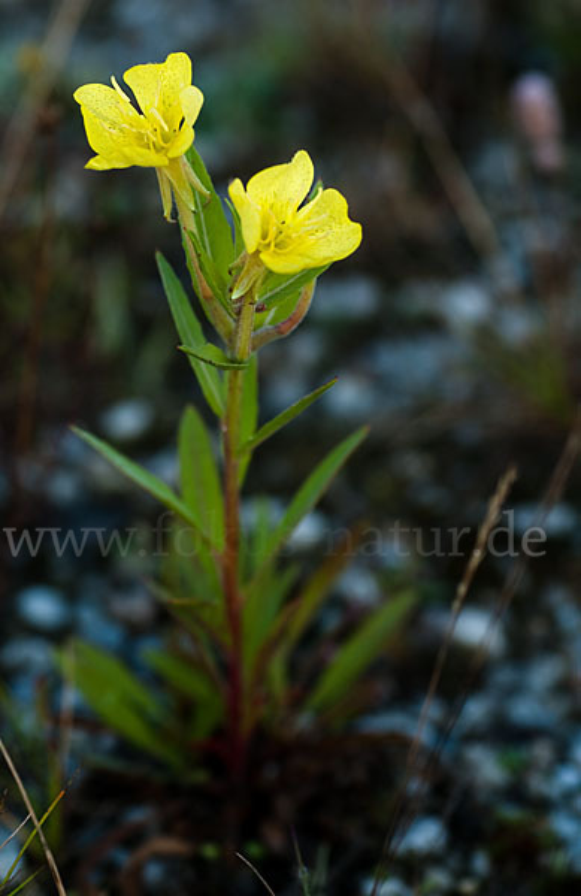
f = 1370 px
Width across the evening primrose flower near (147, 124), please.
(A) 5 cm
(B) 10 cm
Answer:
A
Next: overall length of the pebble near (469, 629).
(A) 9 cm
(B) 4 cm
Answer:
B
Length of the flower cluster near (174, 136)?
(A) 6 cm
(B) 11 cm
Answer:
B
Find which of the evening primrose flower near (147, 124) and the dry grass blade near (444, 651) lies farther from the camera.
(A) the dry grass blade
(B) the evening primrose flower
Answer:
A
How far apart are the pebble near (469, 629) and the plant stem near (236, 530) in real space, point to point?
(A) 10 cm
(B) 20 cm
(C) 39 cm
Answer:
B
